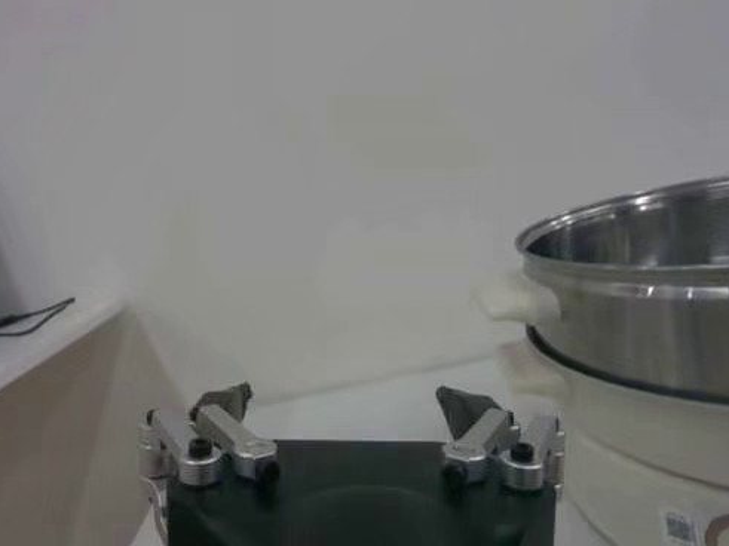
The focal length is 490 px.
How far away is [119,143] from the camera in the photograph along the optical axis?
2.039 ft

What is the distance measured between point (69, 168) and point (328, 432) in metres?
0.489

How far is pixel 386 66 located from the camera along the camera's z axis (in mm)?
608

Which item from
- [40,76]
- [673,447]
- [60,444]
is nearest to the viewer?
[673,447]

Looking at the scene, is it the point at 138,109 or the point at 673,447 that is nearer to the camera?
the point at 673,447

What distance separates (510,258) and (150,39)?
54.4 cm

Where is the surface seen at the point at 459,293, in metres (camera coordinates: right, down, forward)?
(0.128, 0.027, 0.676)

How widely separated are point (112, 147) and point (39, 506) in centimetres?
58.8

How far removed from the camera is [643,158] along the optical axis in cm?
63.7

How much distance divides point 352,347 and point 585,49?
18.81 inches

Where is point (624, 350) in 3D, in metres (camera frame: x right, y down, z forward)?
(0.151, 0.045, 0.295)

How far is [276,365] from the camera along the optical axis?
69.6 cm

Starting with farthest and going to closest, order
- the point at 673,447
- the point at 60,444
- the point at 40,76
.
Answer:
the point at 60,444 > the point at 40,76 > the point at 673,447

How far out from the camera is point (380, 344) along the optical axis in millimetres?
692

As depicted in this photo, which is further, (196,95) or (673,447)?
(196,95)

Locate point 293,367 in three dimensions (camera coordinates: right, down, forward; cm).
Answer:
(-10.3, 13.5, 69.7)

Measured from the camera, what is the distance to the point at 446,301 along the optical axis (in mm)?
679

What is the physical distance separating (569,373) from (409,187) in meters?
0.364

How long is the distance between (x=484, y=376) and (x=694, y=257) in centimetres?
27.5

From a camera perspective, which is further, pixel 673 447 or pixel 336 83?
pixel 336 83

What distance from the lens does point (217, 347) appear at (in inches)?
27.09

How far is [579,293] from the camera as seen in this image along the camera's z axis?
311 millimetres

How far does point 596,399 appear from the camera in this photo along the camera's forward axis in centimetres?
32.2
